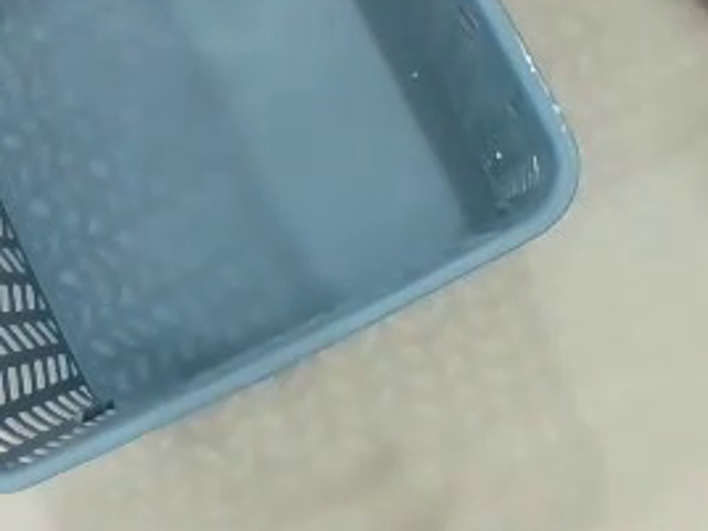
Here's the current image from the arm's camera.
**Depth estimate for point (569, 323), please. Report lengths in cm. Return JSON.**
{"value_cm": 40.1}

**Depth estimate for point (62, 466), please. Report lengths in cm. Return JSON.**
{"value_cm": 28.4}

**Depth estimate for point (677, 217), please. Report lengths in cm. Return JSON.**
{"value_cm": 39.9}

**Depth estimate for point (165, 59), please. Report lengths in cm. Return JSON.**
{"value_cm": 41.1}

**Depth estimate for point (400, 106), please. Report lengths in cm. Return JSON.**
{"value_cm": 40.4}

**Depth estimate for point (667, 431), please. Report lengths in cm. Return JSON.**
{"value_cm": 39.7}

